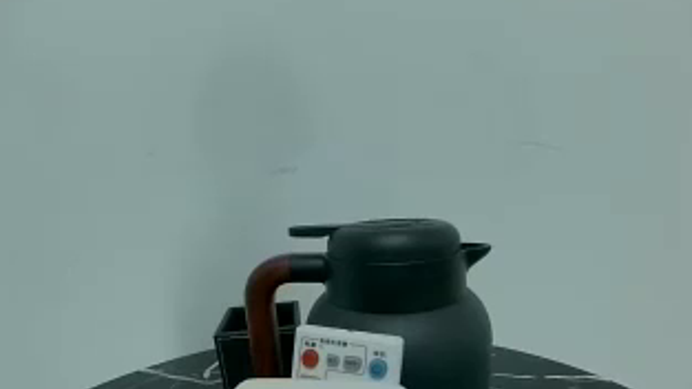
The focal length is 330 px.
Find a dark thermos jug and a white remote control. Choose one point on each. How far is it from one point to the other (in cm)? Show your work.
Dark thermos jug: pixel (394, 275), depth ≈ 19.1 cm
White remote control: pixel (323, 354), depth ≈ 14.9 cm
Offset in the image plane ≈ 5.2 cm
Depth offset = 19.1 - 14.9 = 4.2 cm
Total distance = √(offset in the image plane² + depth offset²) = √(5.2² + 4.2²) = 6.7 cm
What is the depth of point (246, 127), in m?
0.570
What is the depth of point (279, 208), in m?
0.581
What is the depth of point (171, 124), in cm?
59.4
